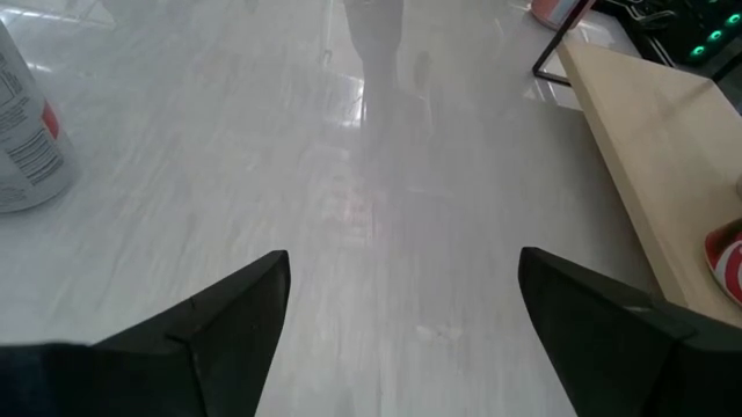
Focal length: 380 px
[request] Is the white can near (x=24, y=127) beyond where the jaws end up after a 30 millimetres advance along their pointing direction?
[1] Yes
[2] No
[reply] 1
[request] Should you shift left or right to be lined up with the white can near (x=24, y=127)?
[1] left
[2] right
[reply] 1
